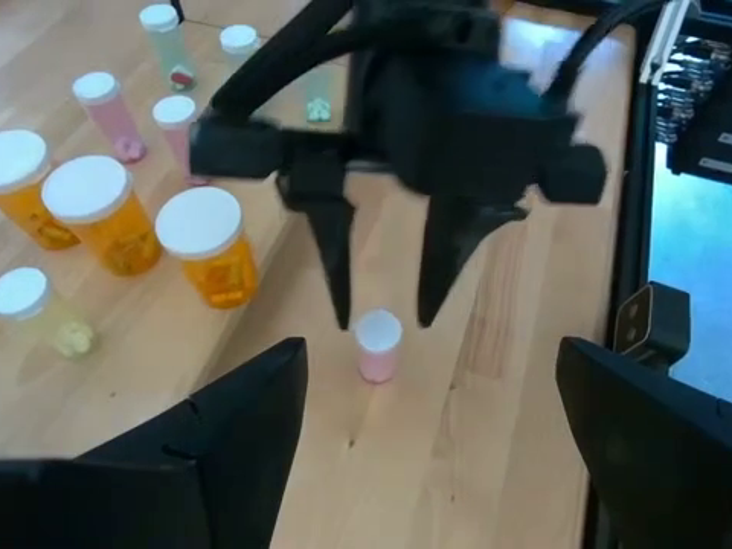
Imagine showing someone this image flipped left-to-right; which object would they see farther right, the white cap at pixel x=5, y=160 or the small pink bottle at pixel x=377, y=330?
the white cap
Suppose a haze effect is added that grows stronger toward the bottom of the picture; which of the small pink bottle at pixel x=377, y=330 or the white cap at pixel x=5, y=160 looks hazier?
the small pink bottle
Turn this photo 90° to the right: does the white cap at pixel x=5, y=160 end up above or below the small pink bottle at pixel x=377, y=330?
above
